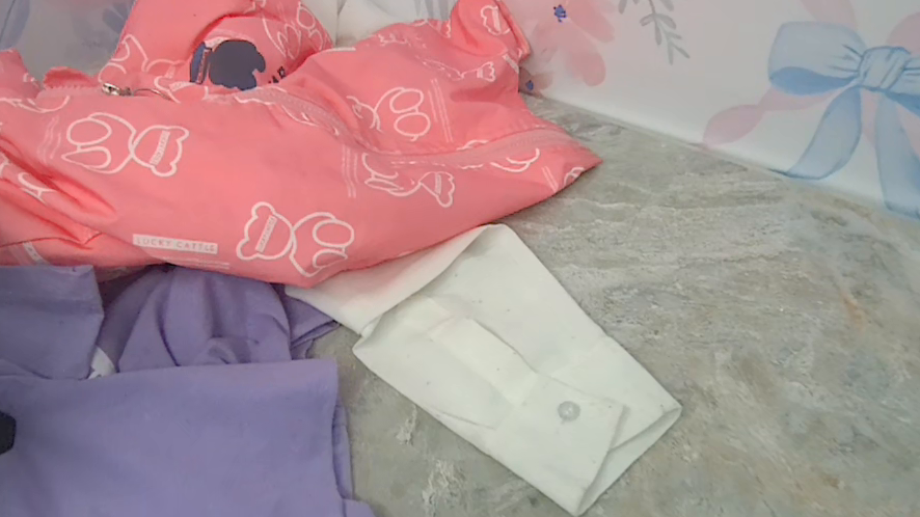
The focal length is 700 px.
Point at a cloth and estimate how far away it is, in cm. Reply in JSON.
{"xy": [483, 342], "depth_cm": 41.5}
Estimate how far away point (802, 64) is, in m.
0.497
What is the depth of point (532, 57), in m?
0.627
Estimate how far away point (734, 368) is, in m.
0.408
